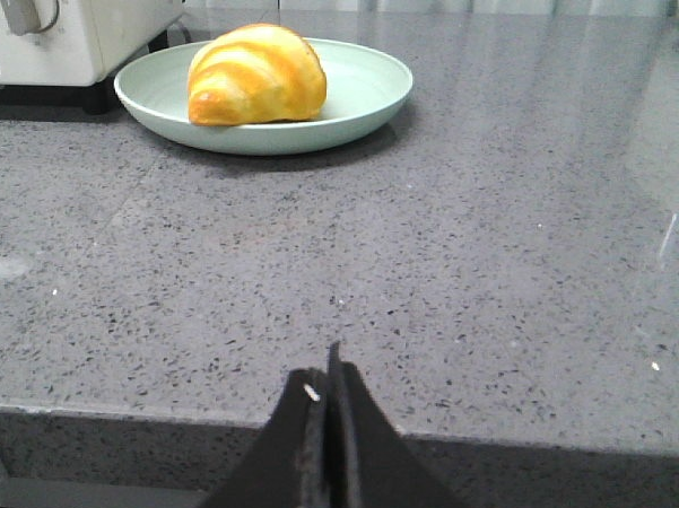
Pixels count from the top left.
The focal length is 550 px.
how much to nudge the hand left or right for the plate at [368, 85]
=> right: 35 millimetres
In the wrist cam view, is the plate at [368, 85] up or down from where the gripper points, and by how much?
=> up: 46 millimetres
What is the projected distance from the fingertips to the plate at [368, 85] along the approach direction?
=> 329 millimetres
